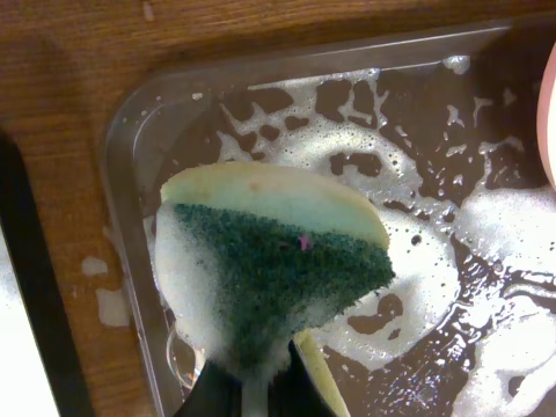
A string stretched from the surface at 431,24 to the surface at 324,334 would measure 189 millimeters.
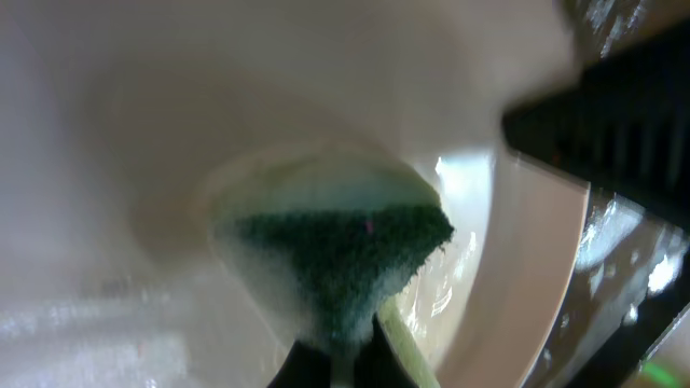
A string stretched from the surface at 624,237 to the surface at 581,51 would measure 102 millimeters.
